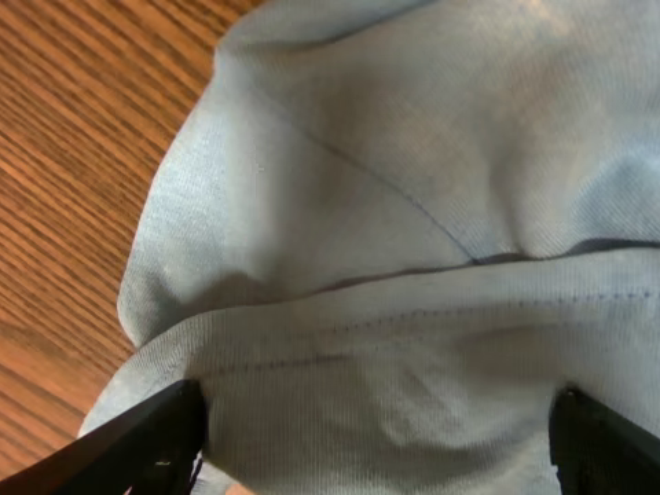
[request] Seen from my wrist camera, is the cloth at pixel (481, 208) above or below my line, and how far (centimeters)?
[reply] 3.7 cm up
[request] The cloth: left or right of the hand?
[reply] Right
[request] In the direction the gripper is pointing, how far off is the cloth (centimeters)?
[reply] 2.1 cm
